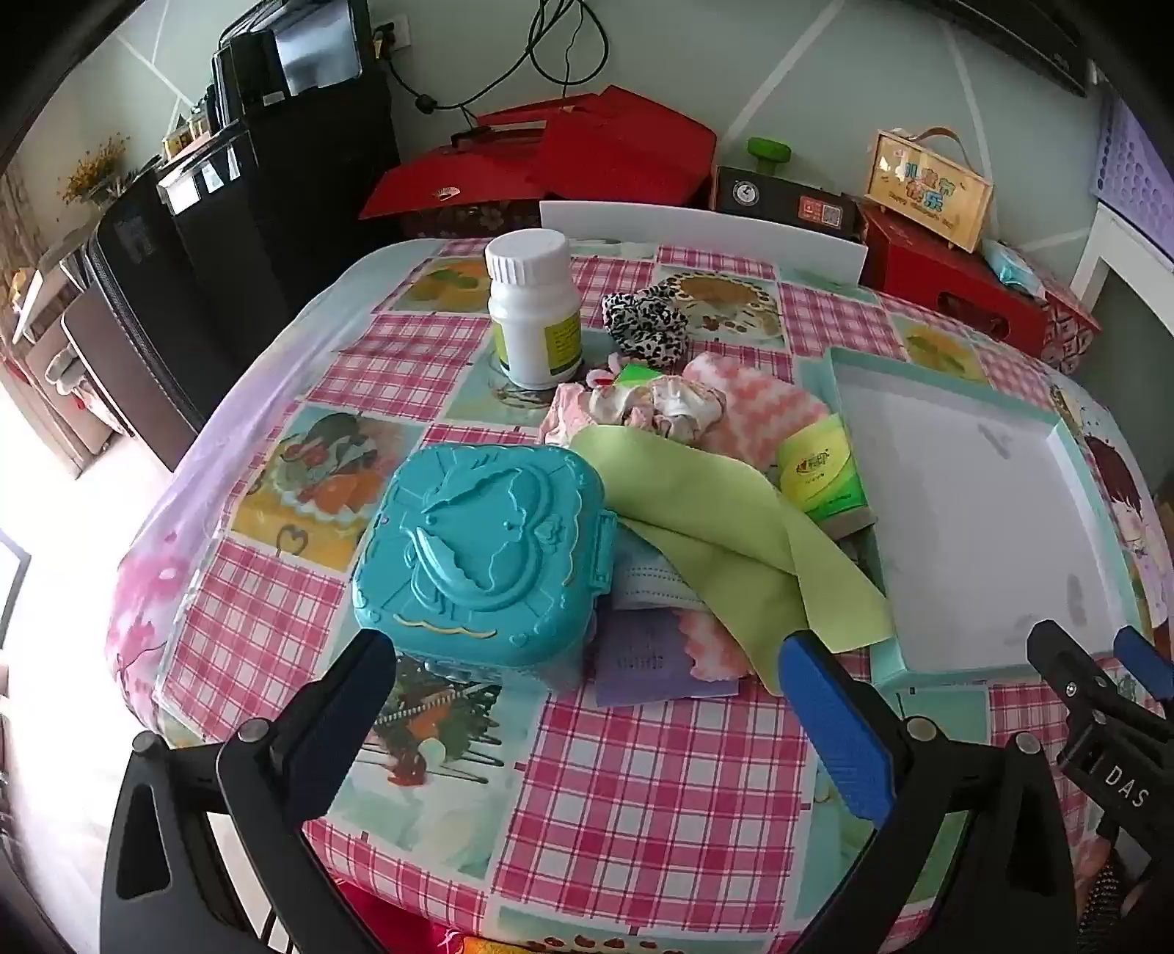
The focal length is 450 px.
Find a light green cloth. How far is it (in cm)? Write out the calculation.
Position in the image: (734, 544)
Endpoints: (682, 580), (780, 494)
Size in the image = √((780 - 682)² + (580 - 494)²) = 130 px
True size ≈ 5.2 cm
Depth = focal length × true size / size in the image = 450 × 5.2 / 130 = 18.0 cm
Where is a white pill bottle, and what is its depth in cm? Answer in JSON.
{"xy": [533, 309], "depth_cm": 24.7}
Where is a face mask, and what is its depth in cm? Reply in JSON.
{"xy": [654, 588], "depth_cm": 17.0}
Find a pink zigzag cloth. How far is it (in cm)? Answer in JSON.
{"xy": [749, 412], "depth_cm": 25.4}
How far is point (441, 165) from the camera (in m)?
0.52
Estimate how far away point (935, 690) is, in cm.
16.6
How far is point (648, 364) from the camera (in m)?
0.30
